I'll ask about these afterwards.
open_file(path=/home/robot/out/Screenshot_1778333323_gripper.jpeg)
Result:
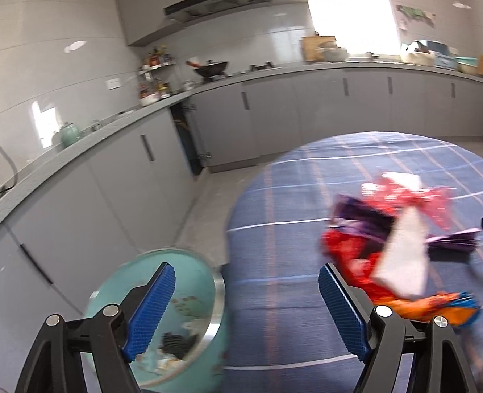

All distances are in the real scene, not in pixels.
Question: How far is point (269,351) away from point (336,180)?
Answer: 29.2 cm

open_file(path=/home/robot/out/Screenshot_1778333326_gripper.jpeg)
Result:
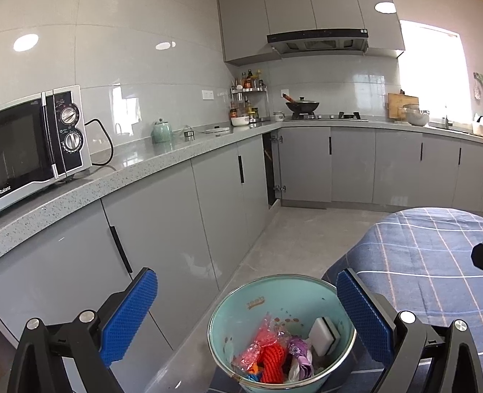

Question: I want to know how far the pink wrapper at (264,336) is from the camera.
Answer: 38.5 cm

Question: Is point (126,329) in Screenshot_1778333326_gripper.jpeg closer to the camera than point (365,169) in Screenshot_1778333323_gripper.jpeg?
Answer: yes

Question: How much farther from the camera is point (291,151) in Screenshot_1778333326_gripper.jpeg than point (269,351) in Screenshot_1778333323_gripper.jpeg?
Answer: 172.3 cm

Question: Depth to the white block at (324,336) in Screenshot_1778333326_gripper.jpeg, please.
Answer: 30.4 cm

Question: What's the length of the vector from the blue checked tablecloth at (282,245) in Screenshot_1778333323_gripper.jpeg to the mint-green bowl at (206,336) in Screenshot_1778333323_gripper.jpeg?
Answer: 13.3 cm

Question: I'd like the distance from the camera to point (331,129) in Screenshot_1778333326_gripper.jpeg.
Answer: 166.9 cm

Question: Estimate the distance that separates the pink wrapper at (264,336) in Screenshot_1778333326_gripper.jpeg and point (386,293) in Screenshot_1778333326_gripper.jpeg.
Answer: 25.2 cm

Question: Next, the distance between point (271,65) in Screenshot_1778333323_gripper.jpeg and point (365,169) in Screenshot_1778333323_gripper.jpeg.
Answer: 171.2 cm

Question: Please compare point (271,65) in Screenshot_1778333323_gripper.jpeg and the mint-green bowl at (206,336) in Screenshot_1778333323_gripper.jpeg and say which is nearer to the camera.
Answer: the mint-green bowl at (206,336) in Screenshot_1778333323_gripper.jpeg

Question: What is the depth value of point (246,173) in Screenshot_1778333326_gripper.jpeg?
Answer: 127.4 cm

